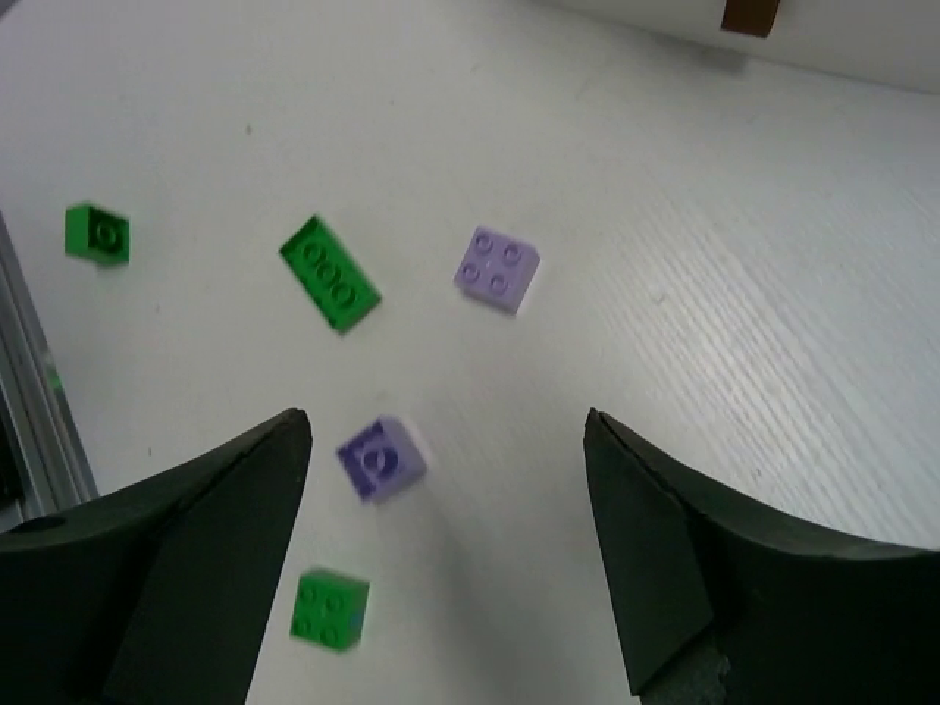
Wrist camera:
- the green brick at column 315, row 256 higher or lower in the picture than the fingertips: Higher.
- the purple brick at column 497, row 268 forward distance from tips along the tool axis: 5.2 in.
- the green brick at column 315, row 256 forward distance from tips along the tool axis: 6.8 in.
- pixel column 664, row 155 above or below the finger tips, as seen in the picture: Above.
